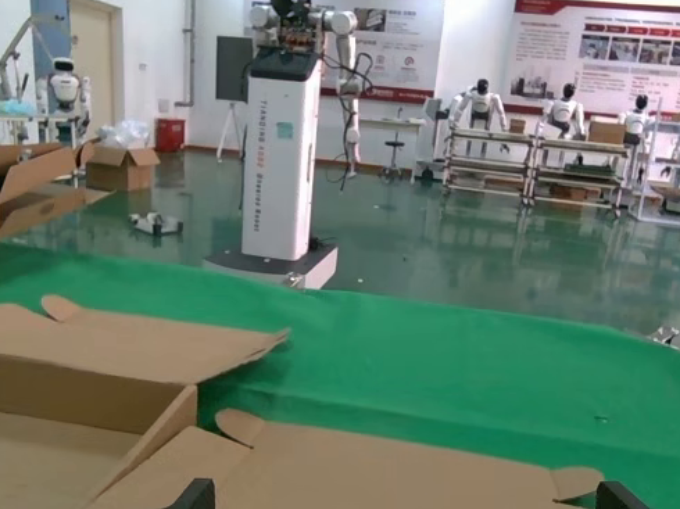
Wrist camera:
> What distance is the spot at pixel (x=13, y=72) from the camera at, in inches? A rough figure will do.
215
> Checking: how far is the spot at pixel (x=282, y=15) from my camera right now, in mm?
2580
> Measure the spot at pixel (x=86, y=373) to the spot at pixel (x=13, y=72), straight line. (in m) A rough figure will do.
6.15
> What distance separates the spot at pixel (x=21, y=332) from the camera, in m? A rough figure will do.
0.56
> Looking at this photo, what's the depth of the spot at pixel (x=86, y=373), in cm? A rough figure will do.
44
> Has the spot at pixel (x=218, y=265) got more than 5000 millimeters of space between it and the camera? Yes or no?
no
